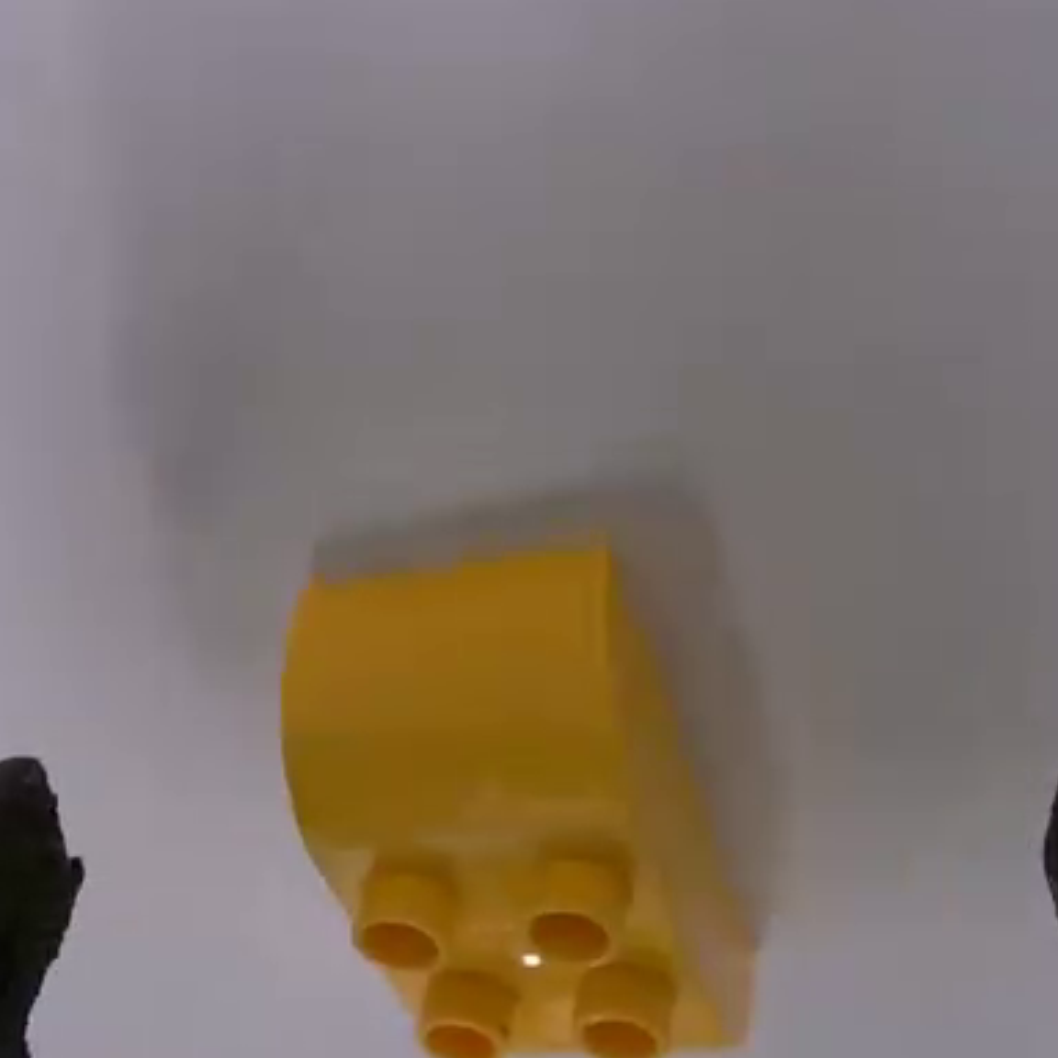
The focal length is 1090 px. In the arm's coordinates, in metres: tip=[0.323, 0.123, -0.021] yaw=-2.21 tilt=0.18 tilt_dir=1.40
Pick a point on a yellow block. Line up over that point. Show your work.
Yellow block: pixel (500, 808)
Where the gripper would land: (556, 816)
Gap right in the picture ≈ -0.004 m
Gap up in the picture ≈ 0.004 m
Picture right, in the arm's axes = (cos(yaw), sin(yaw)) = (cos(-2.21), sin(-2.21)) = (-0.597, -0.803)
Picture up, in the arm's axes = (-sin(yaw), cos(yaw)) = (0.803, -0.597)
Move = gap right · picture right + gap up · picture up = -0.004 · (-0.597, -0.803) + 0.004 · (0.803, -0.597) = (0.006, 0.001) m
New position = tip + move = (0.323, 0.123) + (0.006, 0.001) = (0.329, 0.124) m
Length of the move = √(0.006² + 0.001²) = 0.006 m
Lined up before moving (within 0.02 m)? 0.006 < 0.02, so yes
